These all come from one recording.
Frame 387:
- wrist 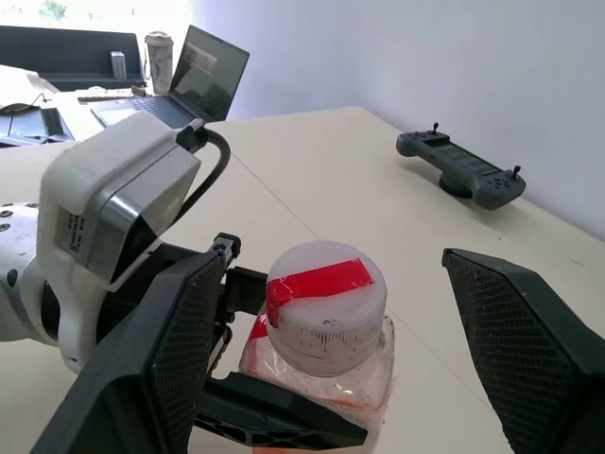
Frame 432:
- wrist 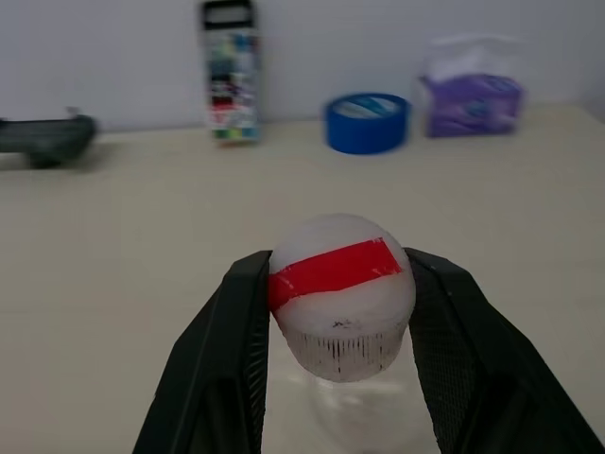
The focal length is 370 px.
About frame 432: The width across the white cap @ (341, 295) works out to 3.2 centimeters.
